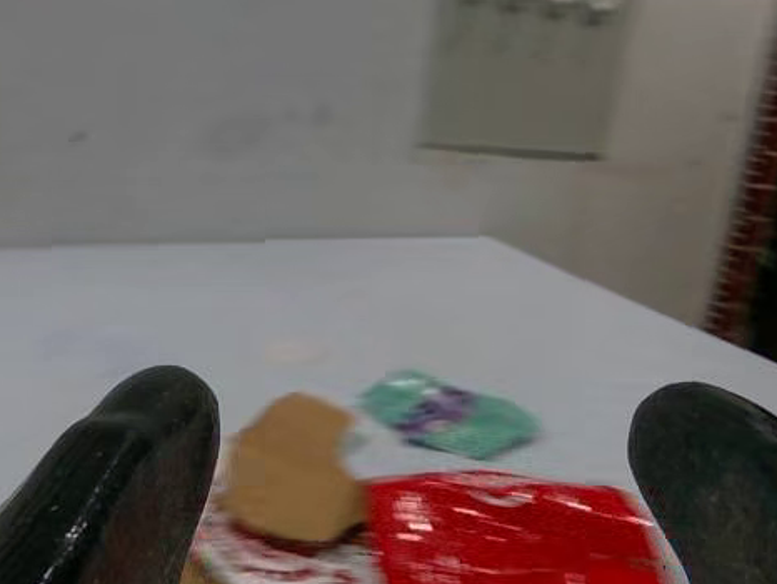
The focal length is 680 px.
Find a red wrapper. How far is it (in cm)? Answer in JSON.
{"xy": [496, 544], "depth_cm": 26.8}
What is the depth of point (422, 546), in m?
0.262
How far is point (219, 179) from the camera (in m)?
0.853
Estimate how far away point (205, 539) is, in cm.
26.4
